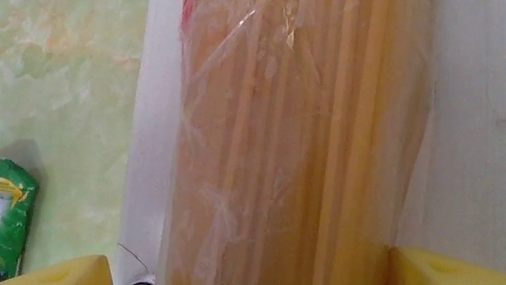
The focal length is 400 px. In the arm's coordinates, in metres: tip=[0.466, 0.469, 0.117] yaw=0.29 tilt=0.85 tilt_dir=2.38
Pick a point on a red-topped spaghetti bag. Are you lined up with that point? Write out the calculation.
Red-topped spaghetti bag: pixel (299, 122)
Going straight down, the gripper lands at: (247, 270)
Offset right in the picture ~ 0.017 m
Offset up in the picture ~ 0.032 m
Picture right, in the arm's axes = (cos(yaw), sin(yaw)) = (cos(0.29), sin(0.29)) = (0.958, 0.286)
Picture up, in the arm's axes = (-sin(yaw), cos(yaw)) = (-0.286, 0.958)
Move = offset right * picture right + offset up * picture up = 0.017 * (0.958, 0.286) + 0.032 * (-0.286, 0.958) = (0.007, 0.036) m
Goal = tip + move = (0.466, 0.469) + (0.007, 0.036) = (0.473, 0.505) m
Distance to move = sqrt(0.007**2 + 0.036**2) = 0.037 m
Lined up (within 0.02 m)? 0.037 >= 0.02, so no
